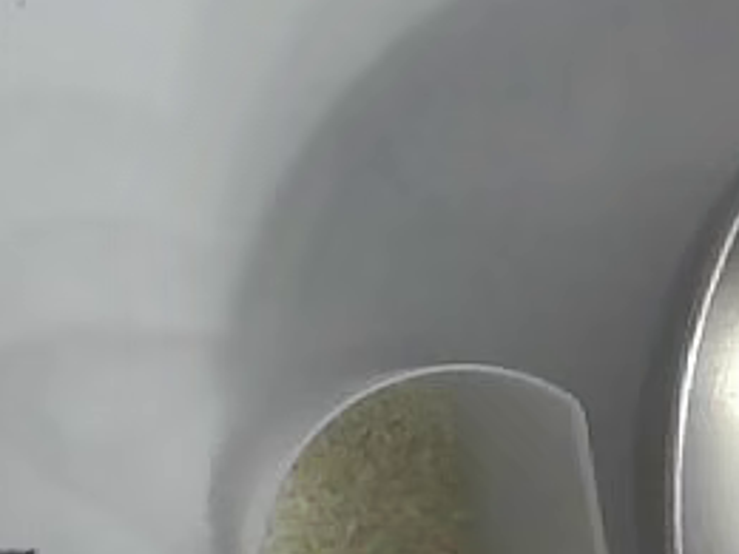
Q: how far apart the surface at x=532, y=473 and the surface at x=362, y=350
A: Roughly 0.048 m in a straight line.
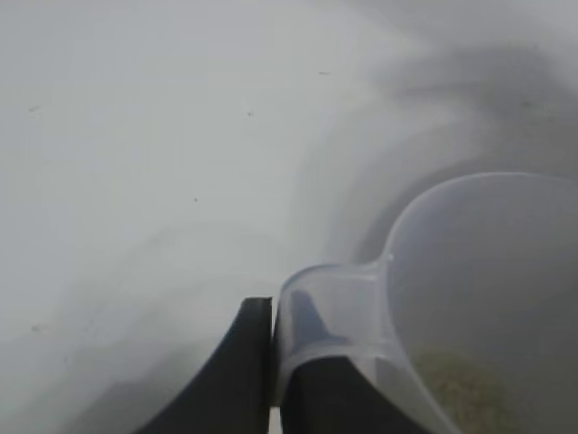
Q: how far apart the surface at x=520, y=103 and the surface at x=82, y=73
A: Roughly 0.225 m in a straight line.
